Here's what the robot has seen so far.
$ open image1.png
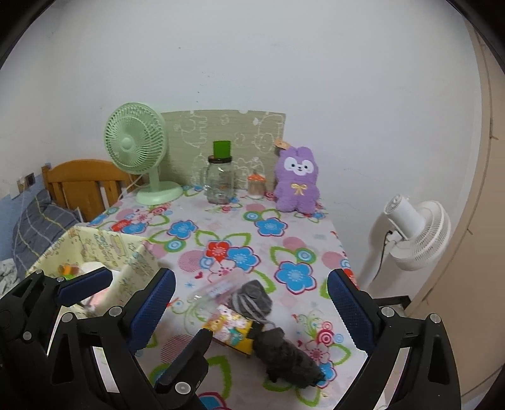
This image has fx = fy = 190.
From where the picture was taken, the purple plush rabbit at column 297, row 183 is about 54.0 centimetres away.
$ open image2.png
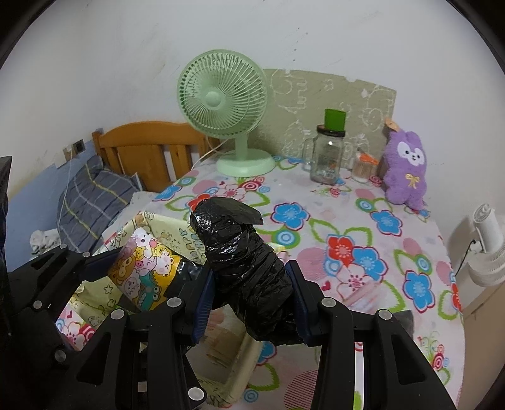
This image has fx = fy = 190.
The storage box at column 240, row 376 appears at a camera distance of 9.5 centimetres.
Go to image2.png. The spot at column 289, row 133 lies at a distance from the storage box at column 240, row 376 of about 59.7 centimetres.
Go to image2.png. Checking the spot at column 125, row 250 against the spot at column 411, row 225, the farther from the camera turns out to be the spot at column 411, row 225.
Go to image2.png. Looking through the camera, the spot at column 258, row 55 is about 42.5 centimetres away.
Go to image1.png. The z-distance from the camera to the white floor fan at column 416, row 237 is 48.4 centimetres.
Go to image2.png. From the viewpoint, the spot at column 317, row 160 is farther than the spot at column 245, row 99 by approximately 9.3 centimetres.
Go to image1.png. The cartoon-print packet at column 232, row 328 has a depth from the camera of 22.0 centimetres.
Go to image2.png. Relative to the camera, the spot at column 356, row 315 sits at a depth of 6.9 centimetres.
